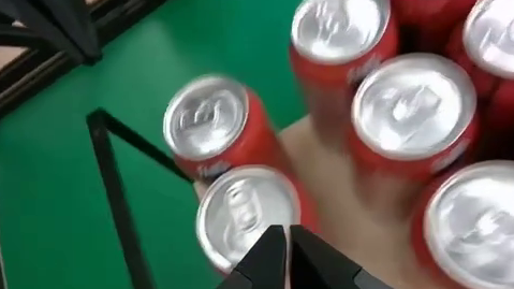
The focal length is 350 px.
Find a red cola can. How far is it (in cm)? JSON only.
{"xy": [221, 138], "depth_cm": 19.4}
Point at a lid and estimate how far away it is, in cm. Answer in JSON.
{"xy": [504, 229], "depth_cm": 14.4}
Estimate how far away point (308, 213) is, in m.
0.18
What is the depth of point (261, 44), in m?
0.41
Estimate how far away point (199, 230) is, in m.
0.18
